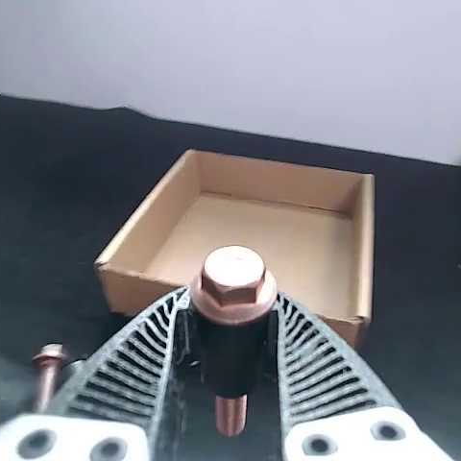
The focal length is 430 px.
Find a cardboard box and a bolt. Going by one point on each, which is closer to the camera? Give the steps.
Cardboard box: at (305, 216), depth: about 36.7 cm
Bolt: at (49, 360), depth: about 24.0 cm
Depths: 24.0 < 36.7
Closer to the camera: bolt
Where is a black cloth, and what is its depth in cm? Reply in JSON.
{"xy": [51, 175], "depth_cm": 41.7}
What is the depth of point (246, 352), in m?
0.120
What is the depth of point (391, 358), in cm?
27.1
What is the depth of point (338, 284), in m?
0.306
